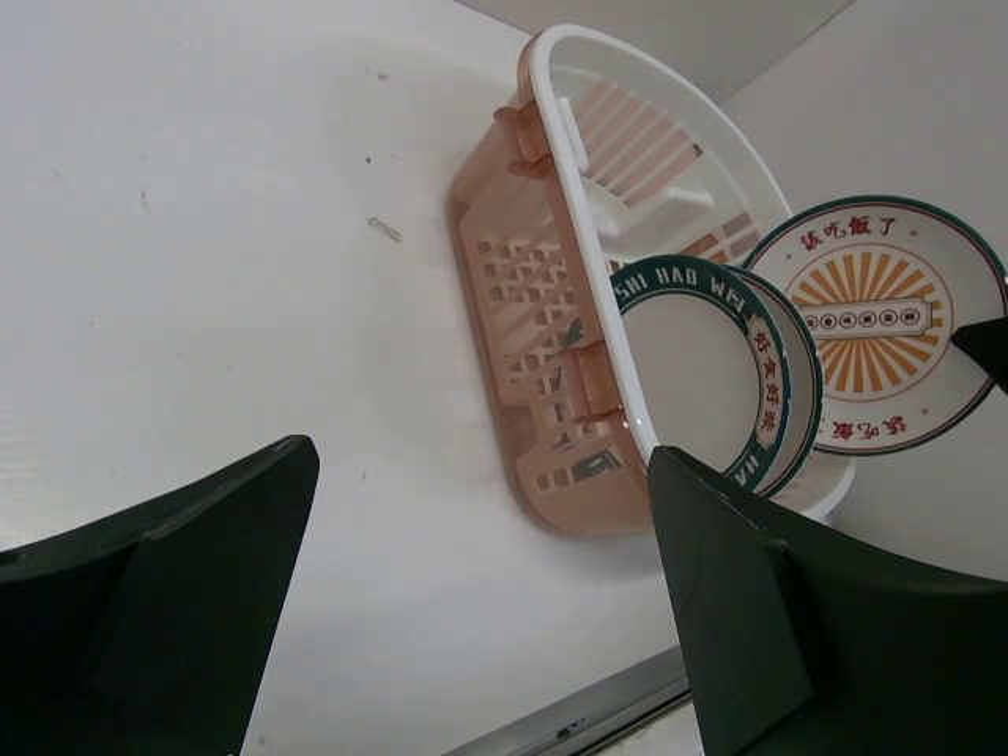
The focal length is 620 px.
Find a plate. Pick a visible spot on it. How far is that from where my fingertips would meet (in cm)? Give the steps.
Where the fingertips would meet: at (478, 452), depth ≈ 14.9 cm
Plate: at (884, 274), depth ≈ 46.5 cm
Forward = object depth − fingertip depth = 46.5 − 14.9 = 31.6 cm
Right of the fingertips ≈ 29.5 cm
Down from the fingertips ≈ -9.9 cm
Total distance = √(forward² + right² + down²) = √(31.6² + 29.5² + (-9.9)²) = 44.3 cm
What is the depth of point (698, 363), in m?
0.441
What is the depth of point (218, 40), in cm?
46.6
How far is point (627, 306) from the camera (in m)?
0.484
